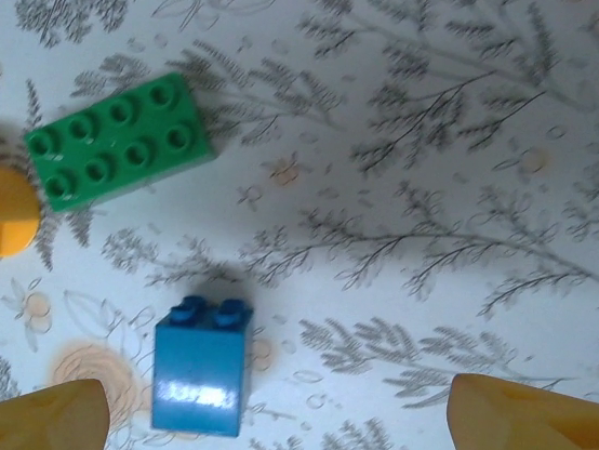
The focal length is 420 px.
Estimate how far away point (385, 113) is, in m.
0.164
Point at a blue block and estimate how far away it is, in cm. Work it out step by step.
Pixel: (201, 338)
Edges: (193, 432), (206, 300)
Apparent size = √((206 - 193)² + (432 - 300)²) = 133 px
Physical size ≈ 4.9 cm
Depth = focal length · physical size / apparent size = 420 · 4.9 / 133 = 15.5 cm
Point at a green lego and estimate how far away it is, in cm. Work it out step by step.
Pixel: (142, 134)
Edges: (38, 177), (197, 113)
Apparent size = √((197 - 38)² + (177 - 113)²) = 171 px
Physical size ≈ 6.4 cm
Depth = focal length · physical size / apparent size = 420 · 6.4 / 171 = 15.7 cm
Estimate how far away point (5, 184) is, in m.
0.161
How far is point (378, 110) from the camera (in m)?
0.165
